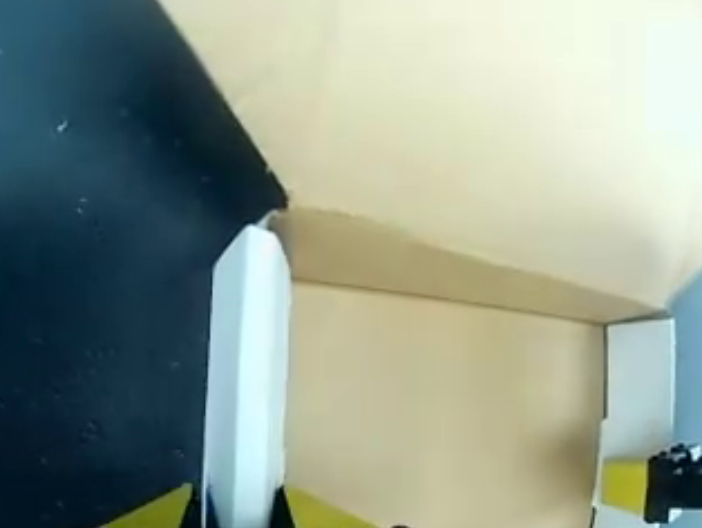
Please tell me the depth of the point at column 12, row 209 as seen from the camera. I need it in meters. It's roughly 0.096 m from the lens.
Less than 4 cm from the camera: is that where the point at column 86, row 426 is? no
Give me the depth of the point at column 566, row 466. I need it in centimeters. The depth is 19.1 cm.
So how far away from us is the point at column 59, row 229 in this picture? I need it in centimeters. 10.2 cm from the camera.
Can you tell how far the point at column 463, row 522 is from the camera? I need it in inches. It's roughly 6.0 in from the lens.
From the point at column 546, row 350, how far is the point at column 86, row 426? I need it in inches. roughly 6.9 in
